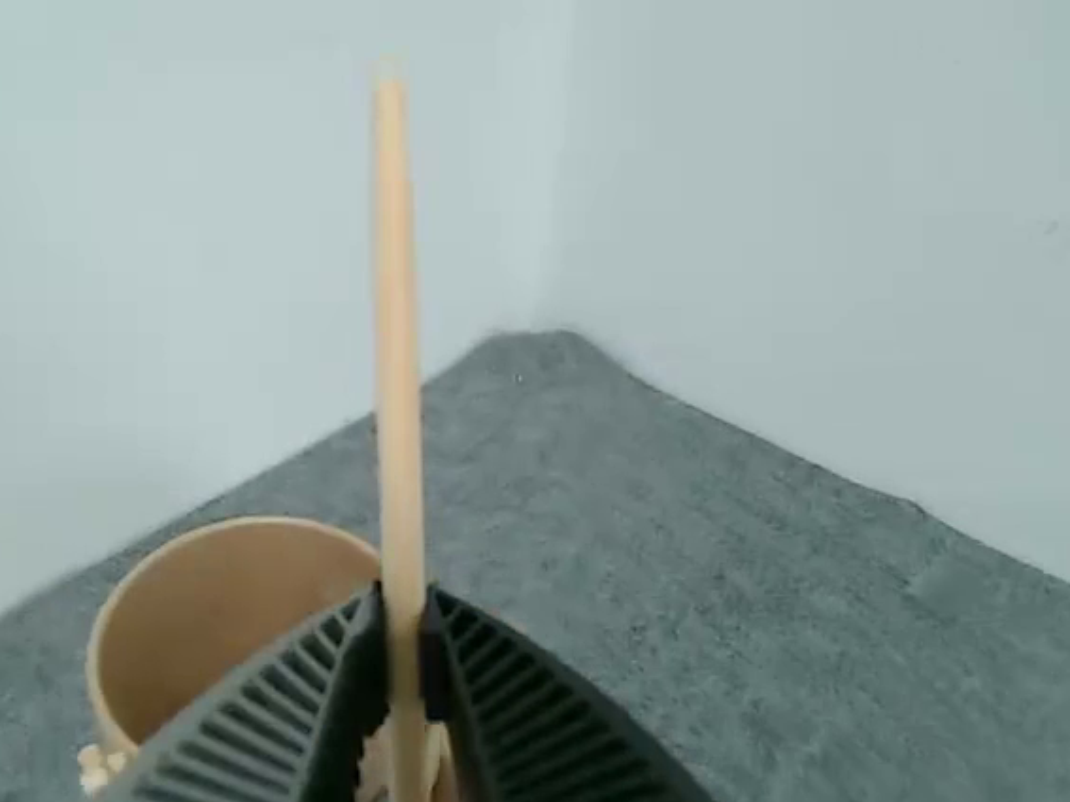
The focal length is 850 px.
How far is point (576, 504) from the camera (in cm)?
51.3
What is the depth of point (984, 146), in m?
0.411
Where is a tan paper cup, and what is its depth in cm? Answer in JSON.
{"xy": [229, 585], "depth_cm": 23.1}
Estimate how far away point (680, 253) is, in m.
0.553
